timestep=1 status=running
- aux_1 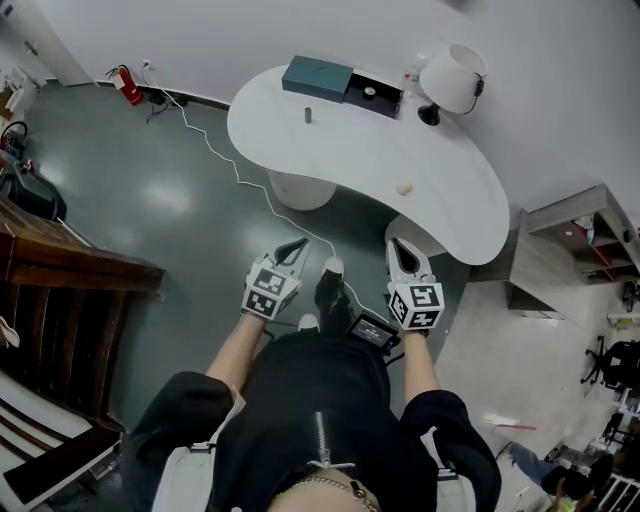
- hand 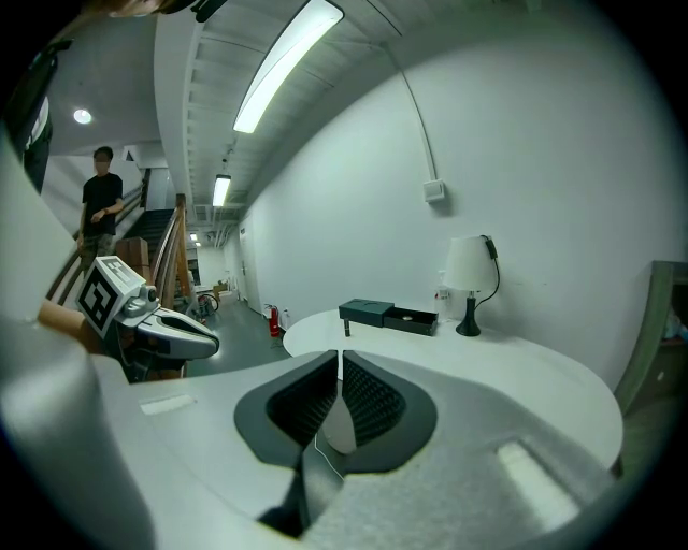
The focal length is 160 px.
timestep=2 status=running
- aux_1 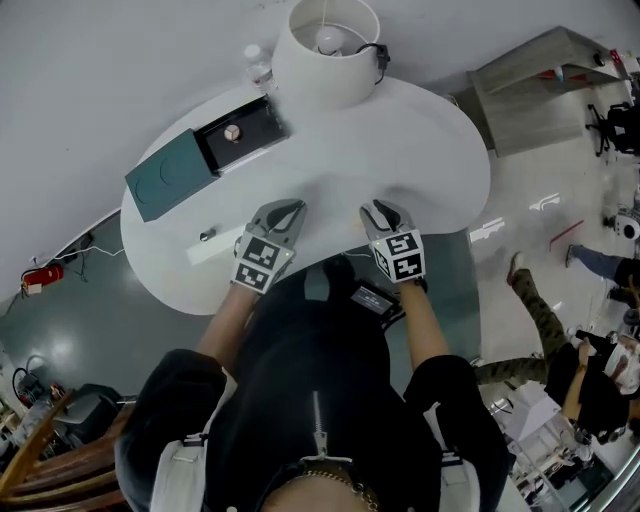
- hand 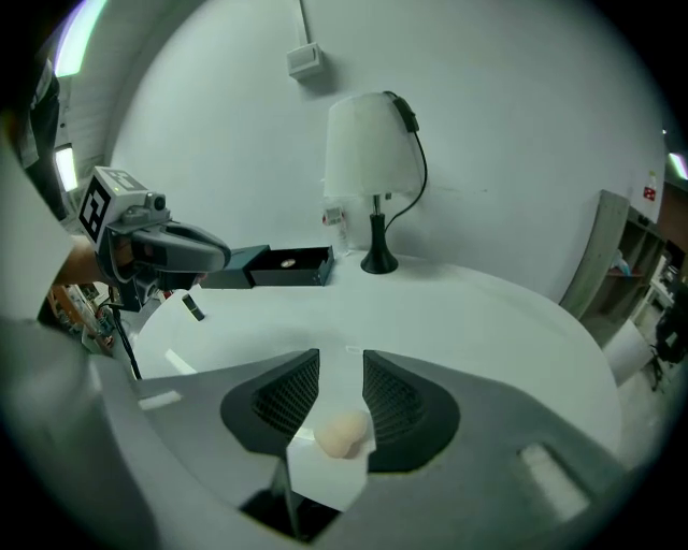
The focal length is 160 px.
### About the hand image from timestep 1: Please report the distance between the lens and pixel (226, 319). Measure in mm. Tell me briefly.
Pixel (226, 319) sits about 2890 mm away.

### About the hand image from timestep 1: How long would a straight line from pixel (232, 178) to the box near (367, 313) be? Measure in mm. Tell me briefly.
It's about 3231 mm.

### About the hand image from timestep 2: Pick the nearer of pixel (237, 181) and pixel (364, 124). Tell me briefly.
Closer: pixel (364, 124)

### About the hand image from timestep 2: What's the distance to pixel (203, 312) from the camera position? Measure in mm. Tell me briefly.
Somewhere near 361 mm.

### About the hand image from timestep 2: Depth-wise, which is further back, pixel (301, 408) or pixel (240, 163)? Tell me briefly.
That would be pixel (240, 163).

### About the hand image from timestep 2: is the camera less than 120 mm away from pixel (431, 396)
Yes

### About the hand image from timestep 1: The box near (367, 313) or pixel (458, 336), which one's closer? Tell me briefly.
That would be pixel (458, 336).

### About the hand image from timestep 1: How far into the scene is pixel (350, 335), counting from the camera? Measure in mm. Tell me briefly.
It's 649 mm away.

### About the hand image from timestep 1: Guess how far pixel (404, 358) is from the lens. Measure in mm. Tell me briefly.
Approximately 459 mm.

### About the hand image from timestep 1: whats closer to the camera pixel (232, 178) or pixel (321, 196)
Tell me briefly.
Pixel (321, 196) is closer.

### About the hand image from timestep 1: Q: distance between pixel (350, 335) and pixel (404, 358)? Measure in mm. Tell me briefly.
Roughly 248 mm in a straight line.

